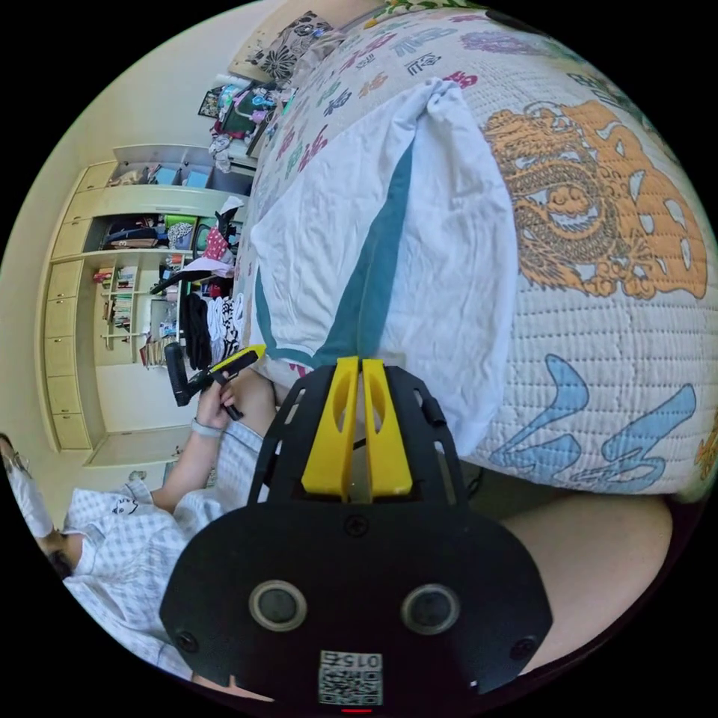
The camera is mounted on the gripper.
the point at column 212, row 316 z distance from camera: 56.0 centimeters
camera proximity the point at column 373, row 367 vs the point at column 337, row 304: The point at column 373, row 367
the point at column 492, row 238 distance from viewpoint: 9.7 centimeters
the point at column 470, row 196 depth (from camera): 10.0 centimeters
Distance (the point at column 337, row 304, the point at column 470, row 196): 14.9 centimeters
the point at column 492, row 238 to the point at column 386, row 183 dist: 11.3 centimeters
the point at column 386, row 183 observed depth: 14.5 centimeters
viewer distance to the point at column 351, row 318: 18.0 centimeters
